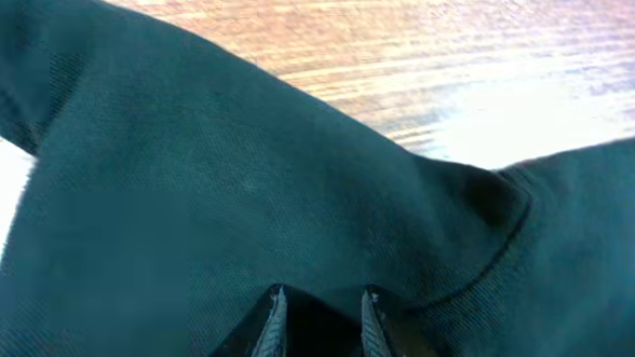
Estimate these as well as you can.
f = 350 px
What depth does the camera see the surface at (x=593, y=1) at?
15.6 cm.
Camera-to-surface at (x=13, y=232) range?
9.0 cm.
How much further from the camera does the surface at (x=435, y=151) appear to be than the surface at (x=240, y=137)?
2.0 cm.
